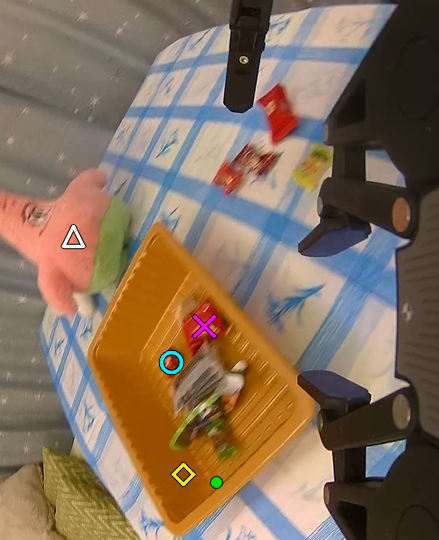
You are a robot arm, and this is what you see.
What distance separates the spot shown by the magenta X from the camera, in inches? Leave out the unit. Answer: 13.2
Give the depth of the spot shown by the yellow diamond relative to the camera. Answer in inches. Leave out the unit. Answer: 12.2
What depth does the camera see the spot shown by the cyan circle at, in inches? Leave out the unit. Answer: 14.6
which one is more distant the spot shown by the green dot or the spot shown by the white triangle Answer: spot shown by the white triangle
